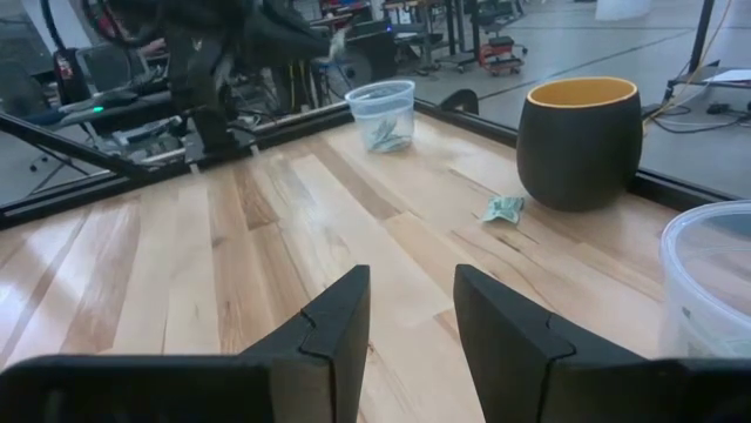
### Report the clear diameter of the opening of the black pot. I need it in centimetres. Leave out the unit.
8

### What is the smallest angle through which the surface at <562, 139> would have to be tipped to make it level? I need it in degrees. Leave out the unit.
82

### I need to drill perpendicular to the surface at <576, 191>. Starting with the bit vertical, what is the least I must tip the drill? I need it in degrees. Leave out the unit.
77

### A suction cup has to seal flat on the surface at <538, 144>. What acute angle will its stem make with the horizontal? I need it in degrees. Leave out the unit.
5

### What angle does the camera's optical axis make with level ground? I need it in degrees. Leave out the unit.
30

